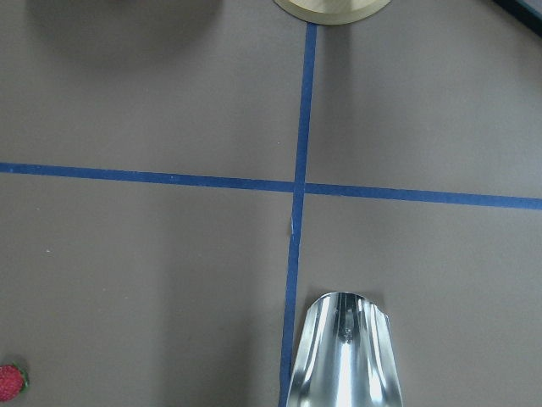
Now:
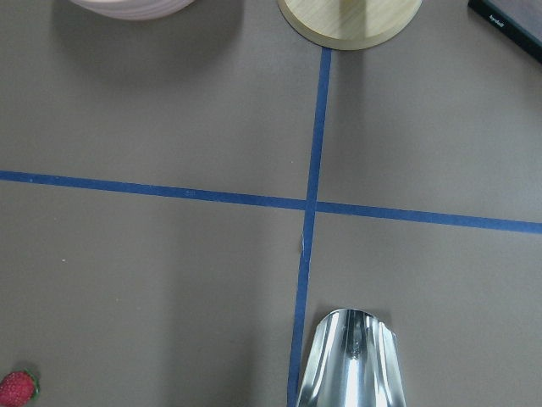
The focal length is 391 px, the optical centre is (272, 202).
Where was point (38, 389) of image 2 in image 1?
[27, 382]
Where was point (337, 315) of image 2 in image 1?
[328, 298]
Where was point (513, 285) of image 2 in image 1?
[509, 263]
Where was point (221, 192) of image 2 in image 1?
[207, 176]
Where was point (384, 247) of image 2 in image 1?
[375, 228]
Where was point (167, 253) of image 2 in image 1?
[153, 241]
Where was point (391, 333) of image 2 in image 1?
[384, 315]
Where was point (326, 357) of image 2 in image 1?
[318, 342]
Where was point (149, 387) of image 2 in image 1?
[140, 377]
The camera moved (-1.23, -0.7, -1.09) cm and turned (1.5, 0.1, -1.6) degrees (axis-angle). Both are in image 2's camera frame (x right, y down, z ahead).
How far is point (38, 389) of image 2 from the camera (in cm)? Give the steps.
Match in image 1: (27, 382)
Lens distortion: small
With the camera's turn undone = (27, 382) rotated by (-1.5, -0.1, 1.6) degrees = (18, 388)
Parallax in x = 18 - 38 = -20 px
Pixels from centre = 18 - 272 = -254 px
Depth = (focal length * move right - pixels from centre * move ahead) / parallax = (391 * (-1.23) - (-254) * (-1.09)) / (-20) = (-480.93 - 276.86) / (-20) = -757.79 / (-20) = 37.9 cm
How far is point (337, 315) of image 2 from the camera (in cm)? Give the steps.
Match in image 1: (328, 298)
Lens distortion: small
With the camera's turn undone = (328, 298) rotated by (-1.5, -0.1, 1.6) degrees = (325, 310)
Parallax in x = 325 - 337 = -12 px
Pixels from centre = 325 - 272 = 53 px
Depth = (focal length * move right - pixels from centre * move ahead) / parallax = (391 * (-1.23) - 53 * (-1.09)) / (-12) = (-480.93 - (-57.77)) / (-12) = -423.16 / (-12) = 35.3 cm
